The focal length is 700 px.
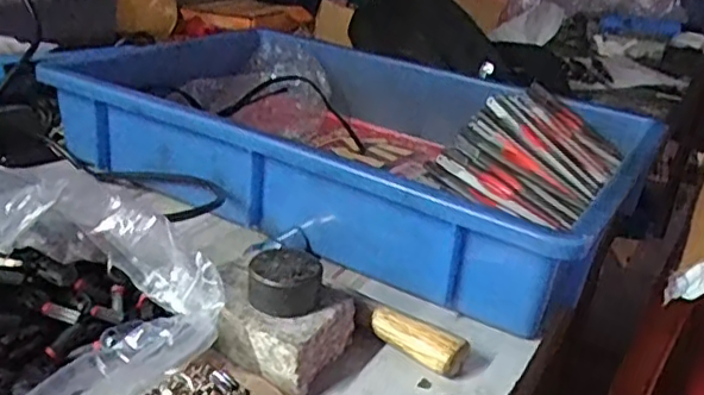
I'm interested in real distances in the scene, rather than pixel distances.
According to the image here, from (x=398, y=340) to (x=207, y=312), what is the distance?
104mm

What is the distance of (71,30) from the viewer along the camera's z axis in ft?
2.448

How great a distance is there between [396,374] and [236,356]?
3.35 inches

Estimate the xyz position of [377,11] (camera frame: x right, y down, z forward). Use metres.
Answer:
(0.031, -0.227, 0.859)

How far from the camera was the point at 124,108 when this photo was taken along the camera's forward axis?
50.9 cm

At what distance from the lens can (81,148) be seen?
564 mm

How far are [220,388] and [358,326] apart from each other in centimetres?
9.5

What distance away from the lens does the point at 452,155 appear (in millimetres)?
491

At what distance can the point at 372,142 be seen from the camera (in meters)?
0.684

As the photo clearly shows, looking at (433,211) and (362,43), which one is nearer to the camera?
(433,211)

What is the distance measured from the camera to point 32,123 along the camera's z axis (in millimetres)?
575

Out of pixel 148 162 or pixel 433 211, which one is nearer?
pixel 433 211

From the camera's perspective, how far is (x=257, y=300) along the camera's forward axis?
0.362 m

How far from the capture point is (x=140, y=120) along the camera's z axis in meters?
0.508

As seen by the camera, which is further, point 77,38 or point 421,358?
point 77,38

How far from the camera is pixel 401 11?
0.824 meters

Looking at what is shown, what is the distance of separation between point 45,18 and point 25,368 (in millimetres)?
514

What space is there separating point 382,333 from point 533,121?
0.745 ft

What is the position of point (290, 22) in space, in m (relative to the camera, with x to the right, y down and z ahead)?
(-0.083, -0.237, 0.950)

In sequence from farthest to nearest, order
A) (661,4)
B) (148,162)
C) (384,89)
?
1. (661,4)
2. (384,89)
3. (148,162)

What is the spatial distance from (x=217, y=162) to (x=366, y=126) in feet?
0.881

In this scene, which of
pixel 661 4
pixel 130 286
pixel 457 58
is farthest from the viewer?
pixel 661 4

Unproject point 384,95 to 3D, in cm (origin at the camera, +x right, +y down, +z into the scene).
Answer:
(3.2, -10.0, 69.4)
